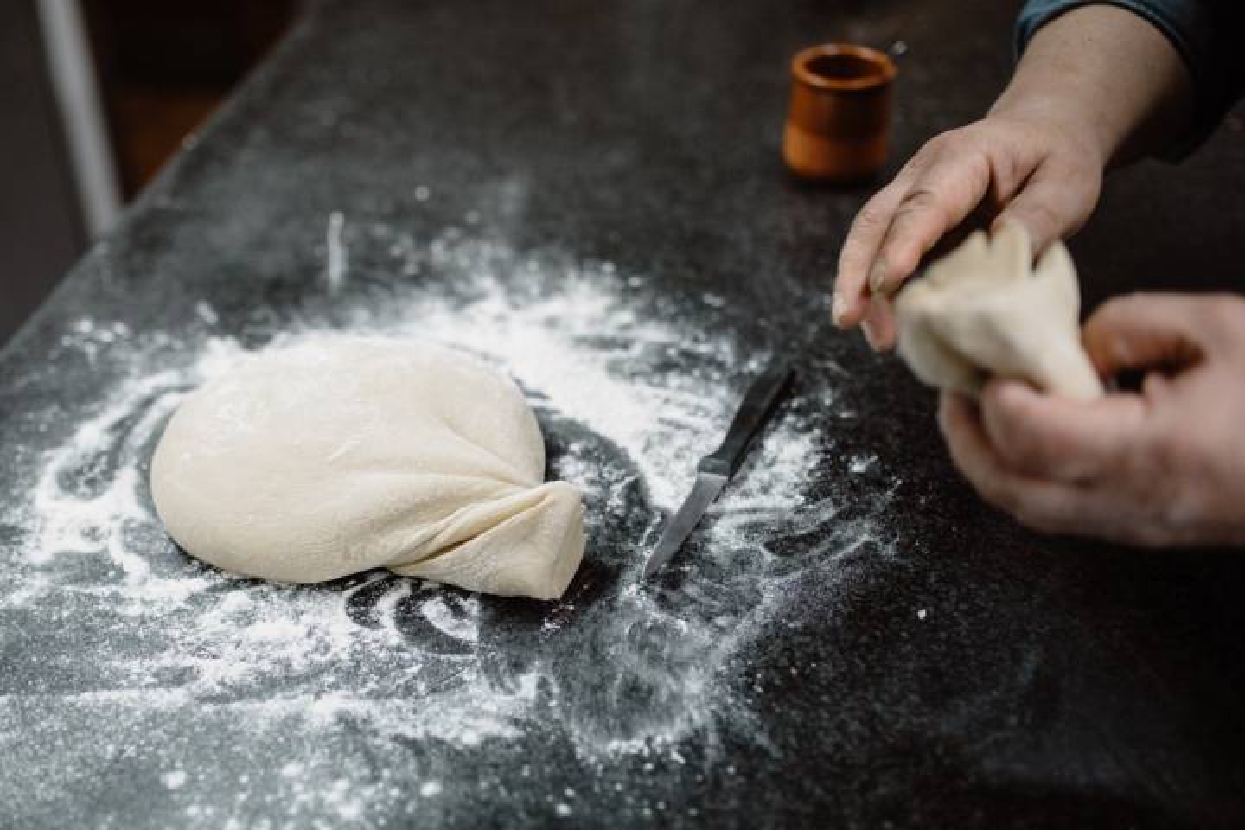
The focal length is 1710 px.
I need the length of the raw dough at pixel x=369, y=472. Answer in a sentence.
Tip to tip, the raw dough at pixel x=369, y=472 measures about 24.7 centimeters.
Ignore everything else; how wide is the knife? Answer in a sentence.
Measured across, the knife comes to 2.0 centimeters.
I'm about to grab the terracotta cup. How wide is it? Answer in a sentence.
The terracotta cup has a width of 7.6 centimeters.
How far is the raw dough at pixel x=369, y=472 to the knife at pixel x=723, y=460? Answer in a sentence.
The 3D distance between the raw dough at pixel x=369, y=472 and the knife at pixel x=723, y=460 comes to 21.5 centimeters.
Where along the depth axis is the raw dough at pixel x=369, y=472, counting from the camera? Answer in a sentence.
In this image, the depth of the raw dough at pixel x=369, y=472 is roughly 99.7 centimeters.
